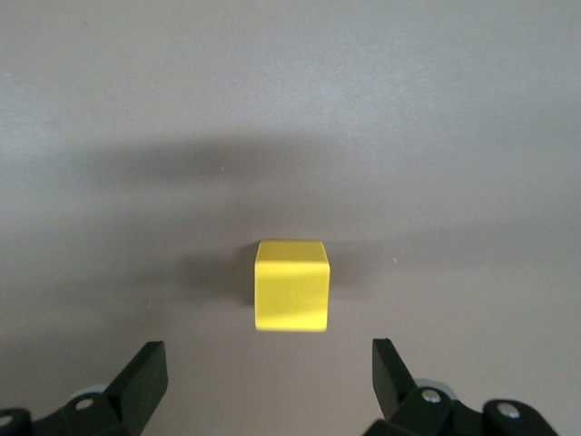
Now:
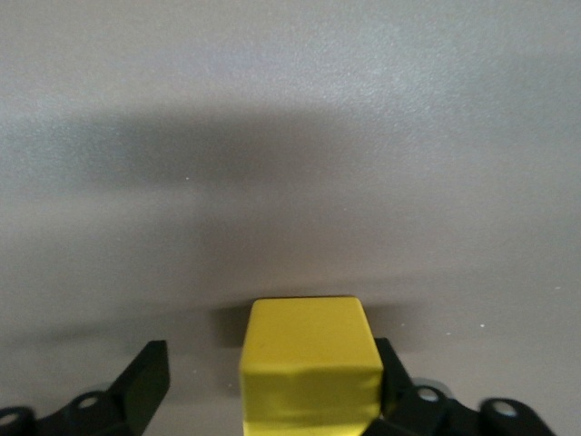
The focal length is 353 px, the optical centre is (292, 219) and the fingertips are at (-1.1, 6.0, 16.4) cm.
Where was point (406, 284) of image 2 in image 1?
[352, 234]
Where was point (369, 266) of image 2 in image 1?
[329, 222]
